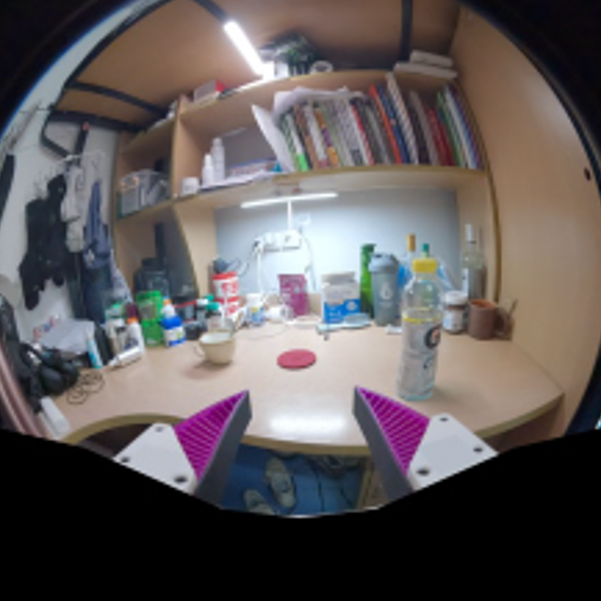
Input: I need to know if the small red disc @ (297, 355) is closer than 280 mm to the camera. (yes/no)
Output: No.
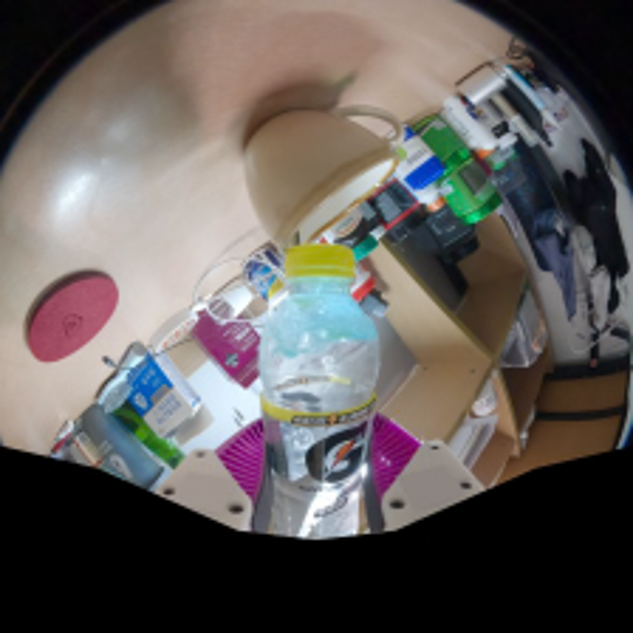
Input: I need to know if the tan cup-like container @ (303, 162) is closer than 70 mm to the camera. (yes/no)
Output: No.
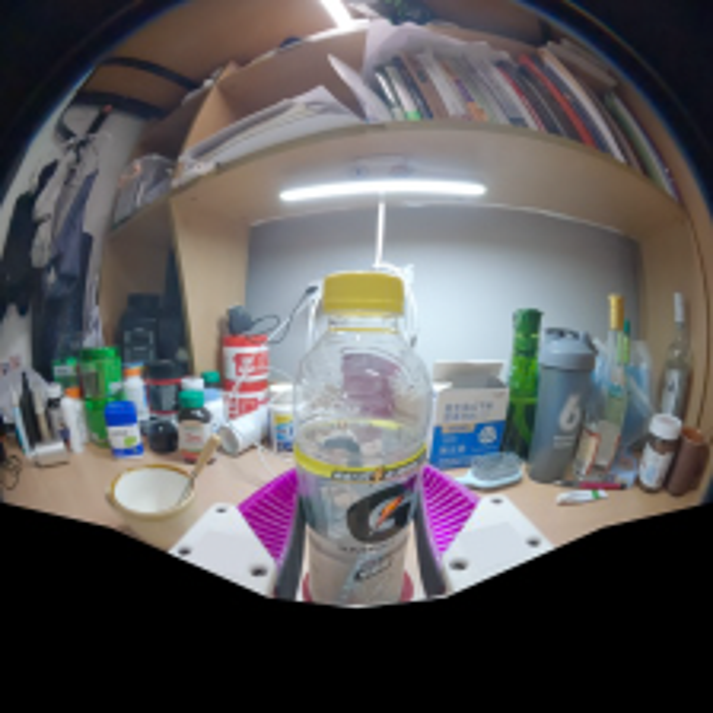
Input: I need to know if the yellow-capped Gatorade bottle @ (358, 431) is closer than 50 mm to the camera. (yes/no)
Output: No.
